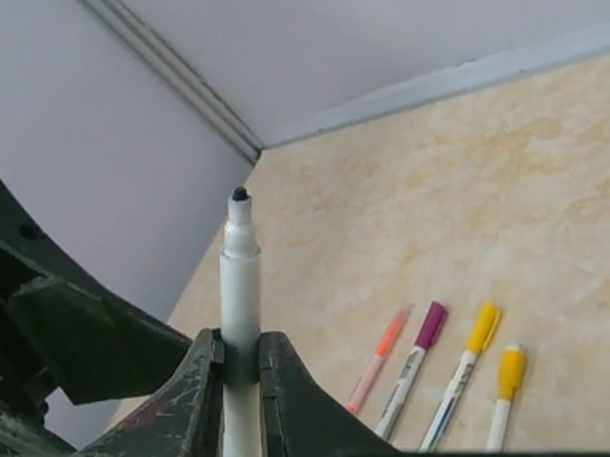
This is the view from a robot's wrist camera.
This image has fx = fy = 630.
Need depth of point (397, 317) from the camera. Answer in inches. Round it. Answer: It's 21 inches away.
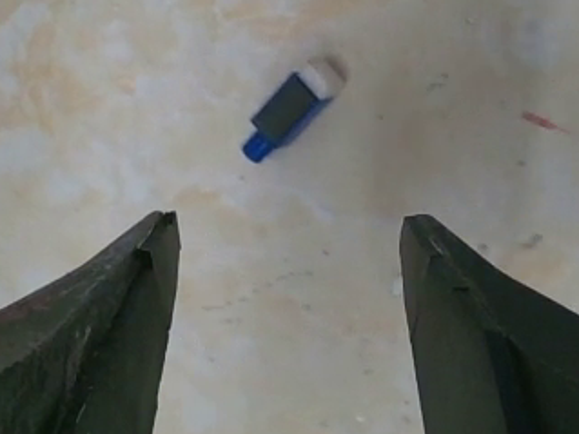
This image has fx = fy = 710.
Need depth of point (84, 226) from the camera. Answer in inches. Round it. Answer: It's 11 inches away.
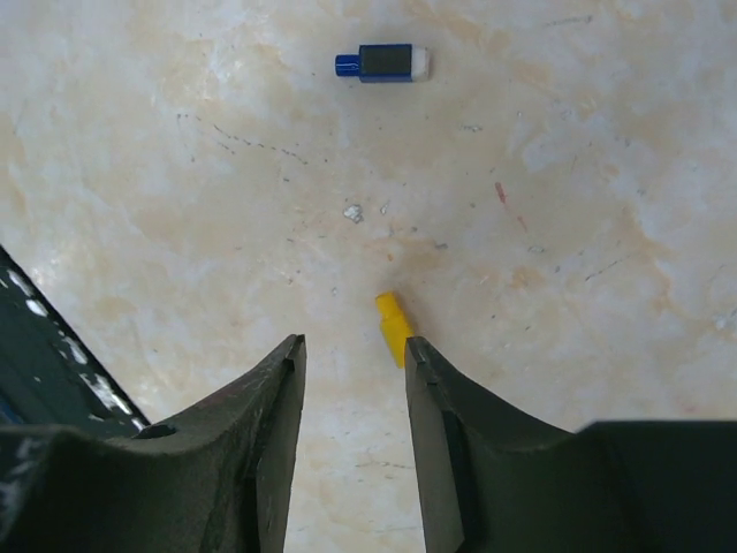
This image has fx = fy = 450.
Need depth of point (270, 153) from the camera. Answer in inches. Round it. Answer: It's 8 inches away.
